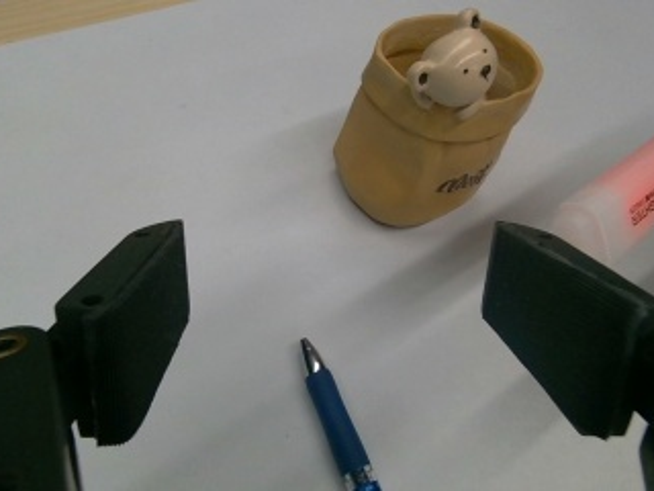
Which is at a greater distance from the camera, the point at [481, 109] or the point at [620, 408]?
Looks like the point at [481, 109].
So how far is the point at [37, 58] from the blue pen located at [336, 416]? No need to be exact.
I get 29 cm.
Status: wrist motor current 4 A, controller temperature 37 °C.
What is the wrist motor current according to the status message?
The wrist motor current is 4 A.
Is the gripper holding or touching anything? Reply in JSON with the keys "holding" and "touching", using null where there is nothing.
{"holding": null, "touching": null}
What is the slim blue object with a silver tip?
It is a pen.
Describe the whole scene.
Two black gripper jaws are open above a white surface. Between and beyond them are a blue pen and a tan, sack-shaped container with a small cream bear peeking out of the top. A pink and whitish tube-like object is partly visible at the right edge.
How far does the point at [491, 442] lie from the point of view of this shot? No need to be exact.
I'd estimate 18 cm.
